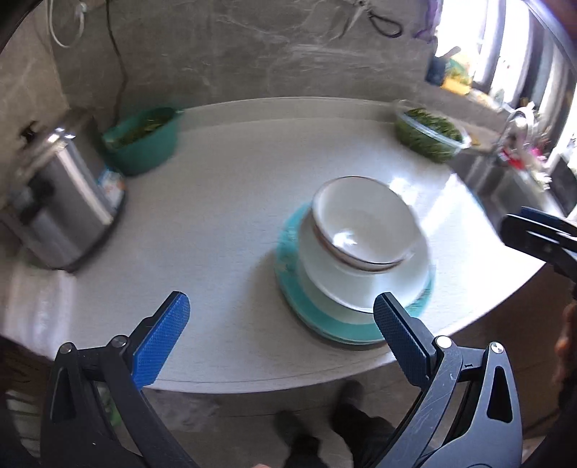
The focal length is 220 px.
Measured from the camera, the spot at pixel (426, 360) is 2 inches away.
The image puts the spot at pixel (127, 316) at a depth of 8 inches.
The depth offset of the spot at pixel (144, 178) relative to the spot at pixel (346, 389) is -19 inches.
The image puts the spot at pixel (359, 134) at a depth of 18 inches.
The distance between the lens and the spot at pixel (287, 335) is 8 inches.
